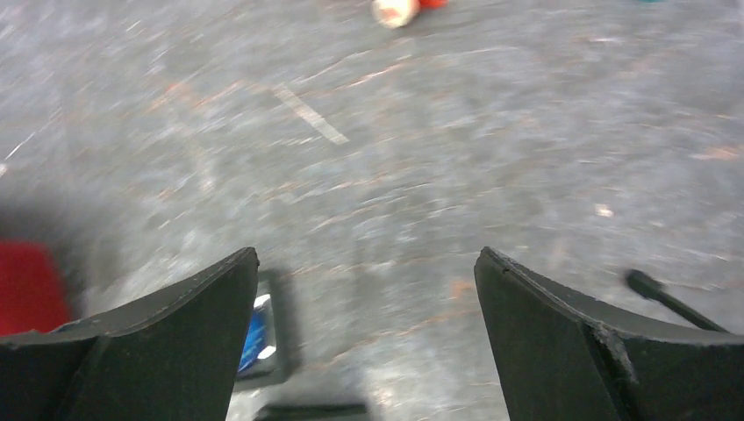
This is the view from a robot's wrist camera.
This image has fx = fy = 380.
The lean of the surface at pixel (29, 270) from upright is 1 deg.
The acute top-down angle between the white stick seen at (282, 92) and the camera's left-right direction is 41 deg.
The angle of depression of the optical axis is 76 deg.
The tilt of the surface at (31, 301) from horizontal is 85 deg.
